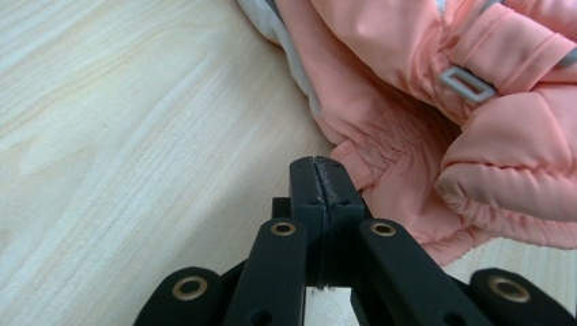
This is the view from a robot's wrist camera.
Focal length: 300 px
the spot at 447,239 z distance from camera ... 10.4 cm
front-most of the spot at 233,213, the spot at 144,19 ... The spot at 233,213
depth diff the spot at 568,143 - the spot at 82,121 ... -5.7 cm
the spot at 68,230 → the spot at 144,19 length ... 11.2 cm
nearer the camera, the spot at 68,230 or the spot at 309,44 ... The spot at 68,230
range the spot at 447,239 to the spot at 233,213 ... 8.4 cm
